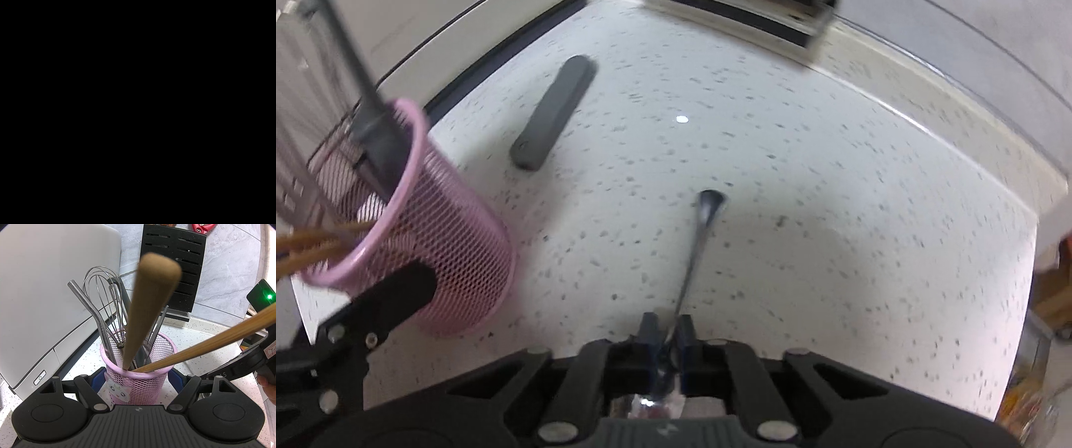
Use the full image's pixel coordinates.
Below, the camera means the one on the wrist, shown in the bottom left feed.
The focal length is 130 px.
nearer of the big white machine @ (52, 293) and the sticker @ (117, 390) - the sticker
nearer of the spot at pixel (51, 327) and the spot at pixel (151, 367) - the spot at pixel (151, 367)
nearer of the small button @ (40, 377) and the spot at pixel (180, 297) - the small button @ (40, 377)
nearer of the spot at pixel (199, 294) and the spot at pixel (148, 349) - the spot at pixel (148, 349)
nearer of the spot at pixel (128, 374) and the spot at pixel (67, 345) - the spot at pixel (128, 374)
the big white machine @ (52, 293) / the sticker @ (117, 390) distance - 6.1 in
